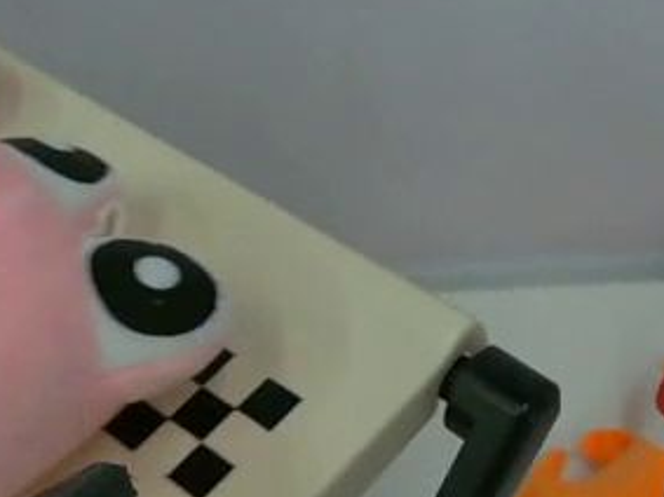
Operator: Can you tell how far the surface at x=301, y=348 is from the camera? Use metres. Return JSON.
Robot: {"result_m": 0.238}
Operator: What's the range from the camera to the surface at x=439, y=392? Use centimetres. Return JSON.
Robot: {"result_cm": 23.5}
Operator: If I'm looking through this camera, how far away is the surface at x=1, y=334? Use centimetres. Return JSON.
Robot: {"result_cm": 18.1}
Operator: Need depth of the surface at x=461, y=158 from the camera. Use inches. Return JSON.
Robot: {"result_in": 29.6}
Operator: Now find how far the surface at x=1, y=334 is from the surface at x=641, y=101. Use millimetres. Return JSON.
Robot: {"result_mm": 622}
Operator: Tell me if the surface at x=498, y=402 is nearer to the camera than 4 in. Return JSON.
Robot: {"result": false}
